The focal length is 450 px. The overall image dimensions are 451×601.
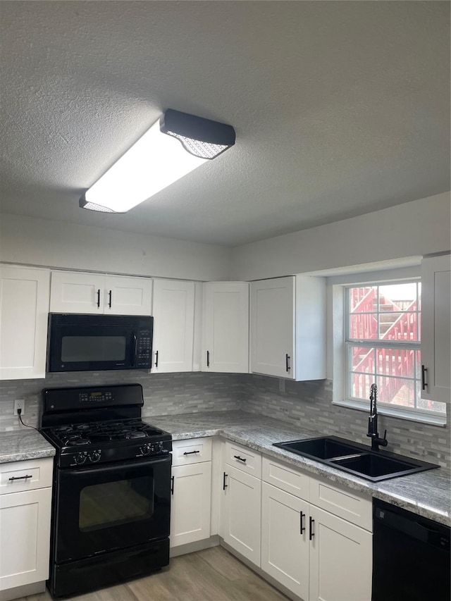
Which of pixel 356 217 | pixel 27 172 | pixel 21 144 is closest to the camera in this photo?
pixel 21 144

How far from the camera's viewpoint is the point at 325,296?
11.6 ft

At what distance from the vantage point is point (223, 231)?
3432 mm

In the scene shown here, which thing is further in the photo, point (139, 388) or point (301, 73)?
point (139, 388)

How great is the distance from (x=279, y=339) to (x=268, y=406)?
2.72 feet

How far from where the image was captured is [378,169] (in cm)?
207

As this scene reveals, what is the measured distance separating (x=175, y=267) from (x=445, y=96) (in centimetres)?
261

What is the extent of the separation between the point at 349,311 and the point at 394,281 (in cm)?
51

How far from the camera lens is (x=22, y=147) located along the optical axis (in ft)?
6.27

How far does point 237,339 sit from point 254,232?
0.92 metres

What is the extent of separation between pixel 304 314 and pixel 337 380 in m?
0.56

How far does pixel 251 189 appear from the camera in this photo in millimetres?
2402

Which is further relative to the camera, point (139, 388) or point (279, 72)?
point (139, 388)

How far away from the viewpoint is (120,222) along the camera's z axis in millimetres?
3215

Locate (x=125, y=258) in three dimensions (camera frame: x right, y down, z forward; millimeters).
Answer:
(-777, -330, 3523)

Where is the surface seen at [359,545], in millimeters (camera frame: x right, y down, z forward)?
(675, 1232, 2271)

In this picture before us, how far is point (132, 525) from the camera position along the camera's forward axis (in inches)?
117

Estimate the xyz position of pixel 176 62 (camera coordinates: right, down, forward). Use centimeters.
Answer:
(-14, -67, 127)

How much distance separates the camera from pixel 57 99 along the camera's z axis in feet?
4.95

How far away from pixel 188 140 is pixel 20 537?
2.49m

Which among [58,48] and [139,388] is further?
[139,388]

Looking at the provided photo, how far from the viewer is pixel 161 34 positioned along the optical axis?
116cm

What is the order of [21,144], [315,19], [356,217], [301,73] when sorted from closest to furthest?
[315,19], [301,73], [21,144], [356,217]
